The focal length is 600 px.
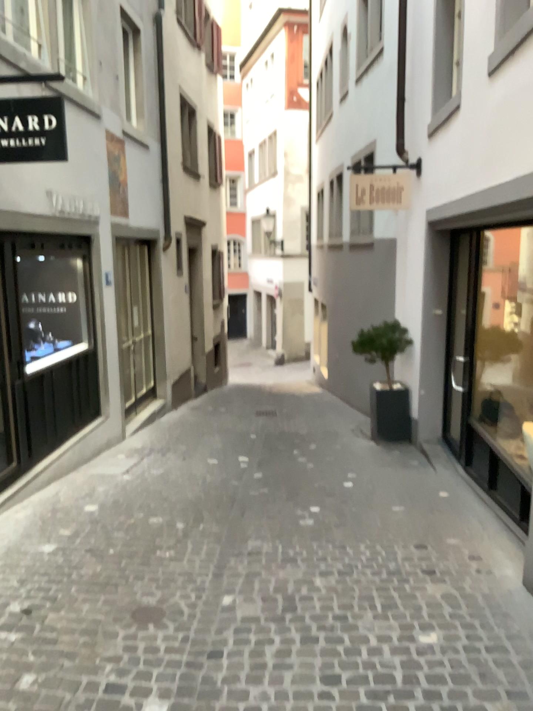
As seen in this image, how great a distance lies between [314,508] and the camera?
4.82 metres

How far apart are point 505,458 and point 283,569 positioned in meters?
1.96

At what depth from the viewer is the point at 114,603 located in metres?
3.23

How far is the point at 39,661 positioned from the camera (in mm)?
2656

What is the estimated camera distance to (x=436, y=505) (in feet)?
15.6

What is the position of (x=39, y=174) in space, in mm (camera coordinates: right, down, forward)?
(-1483, -1156, 3881)

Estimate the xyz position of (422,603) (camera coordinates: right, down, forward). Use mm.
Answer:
(822, 1327, 3188)

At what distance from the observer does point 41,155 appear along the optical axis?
3.77m

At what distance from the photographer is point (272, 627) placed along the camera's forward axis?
297 cm

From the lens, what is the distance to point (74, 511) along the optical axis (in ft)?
15.3

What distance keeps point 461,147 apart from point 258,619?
3440 mm

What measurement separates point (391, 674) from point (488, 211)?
3.08m

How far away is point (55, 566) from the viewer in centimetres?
365

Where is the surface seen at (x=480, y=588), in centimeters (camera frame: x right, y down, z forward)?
(118, 131, 333)

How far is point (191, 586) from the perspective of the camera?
3451 millimetres

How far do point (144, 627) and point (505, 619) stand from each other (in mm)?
1800
